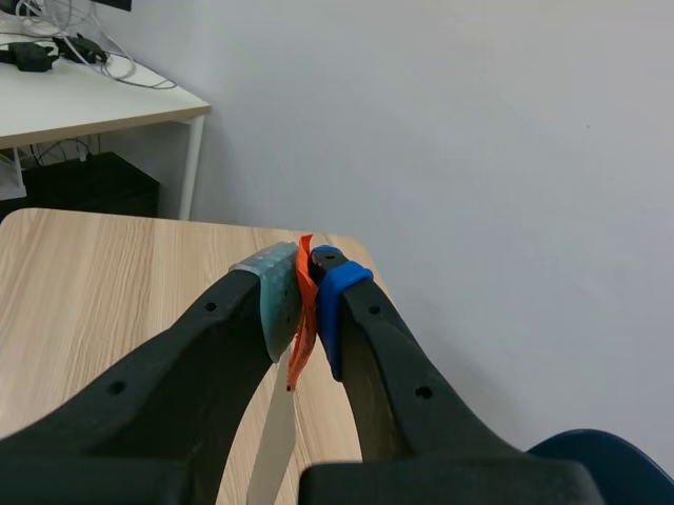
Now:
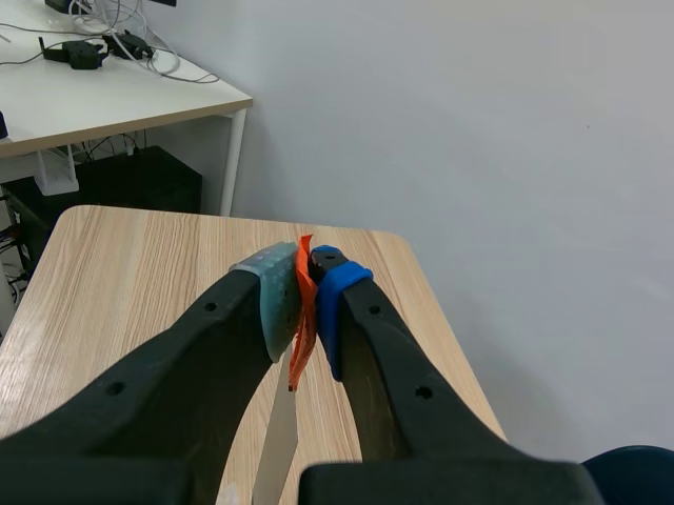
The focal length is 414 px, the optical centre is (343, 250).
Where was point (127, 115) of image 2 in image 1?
[79, 118]
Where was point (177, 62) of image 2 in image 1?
[132, 67]
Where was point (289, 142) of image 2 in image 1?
[247, 149]
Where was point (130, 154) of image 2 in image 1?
[82, 160]
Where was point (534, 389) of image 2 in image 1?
[489, 386]
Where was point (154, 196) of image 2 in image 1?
[108, 202]
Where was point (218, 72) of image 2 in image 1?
[175, 78]
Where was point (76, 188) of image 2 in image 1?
[23, 194]
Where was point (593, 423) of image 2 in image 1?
[543, 416]
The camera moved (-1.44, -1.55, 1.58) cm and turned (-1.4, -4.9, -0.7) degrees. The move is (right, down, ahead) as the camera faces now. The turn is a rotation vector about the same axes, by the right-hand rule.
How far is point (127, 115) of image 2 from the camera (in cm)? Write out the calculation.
In image 1: (79, 118)
Lens distortion: small
Corrected for the turn = (79, 118) rotated by (1.4, 4.9, 0.7) degrees = (126, 111)
Disparity in y = 111 − 115 = -4 px, too small to triangulate
Estimated depth ≈ 99.7 cm
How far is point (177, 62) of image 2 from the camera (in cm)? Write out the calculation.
In image 1: (132, 67)
Lens distortion: small
Corrected for the turn = (132, 67) rotated by (1.4, 4.9, 0.7) degrees = (175, 60)
Disparity in x = 175 − 177 = -2 px, too small to triangulate
Estimated depth ≈ 133.5 cm
